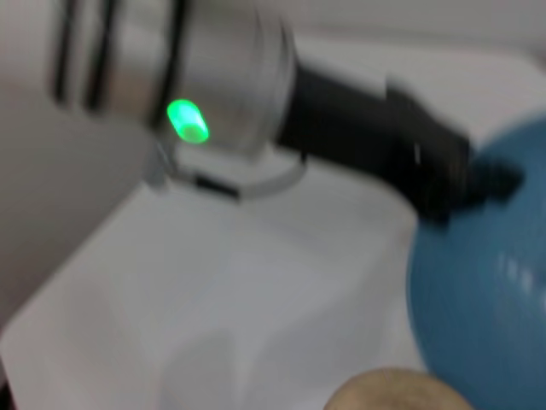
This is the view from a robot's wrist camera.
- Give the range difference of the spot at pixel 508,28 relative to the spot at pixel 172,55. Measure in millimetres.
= 262
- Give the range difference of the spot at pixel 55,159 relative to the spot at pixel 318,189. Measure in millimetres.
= 325
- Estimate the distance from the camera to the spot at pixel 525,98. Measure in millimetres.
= 529
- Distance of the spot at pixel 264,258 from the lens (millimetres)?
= 532
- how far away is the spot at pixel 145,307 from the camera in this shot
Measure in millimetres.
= 571
